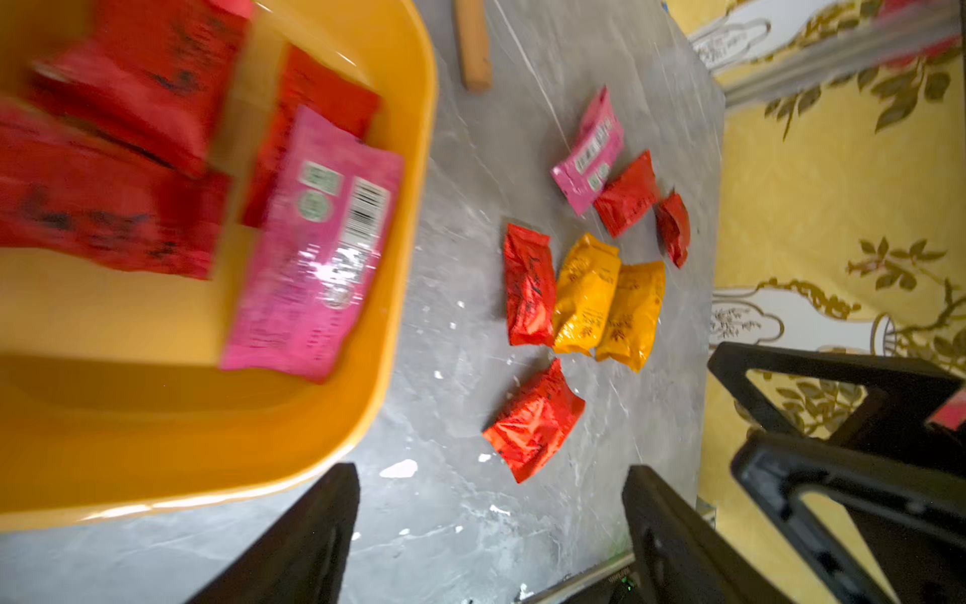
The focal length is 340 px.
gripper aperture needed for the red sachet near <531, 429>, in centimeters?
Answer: I'd say 5.6cm.
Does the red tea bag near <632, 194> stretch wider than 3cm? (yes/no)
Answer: Yes.
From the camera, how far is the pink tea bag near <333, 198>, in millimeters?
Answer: 171mm.
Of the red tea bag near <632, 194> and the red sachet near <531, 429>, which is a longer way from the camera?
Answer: The red tea bag is the more distant one.
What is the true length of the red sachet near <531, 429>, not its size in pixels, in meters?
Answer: 0.085m end to end.
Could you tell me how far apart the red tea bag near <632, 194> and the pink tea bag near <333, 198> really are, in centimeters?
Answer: ~32.5cm
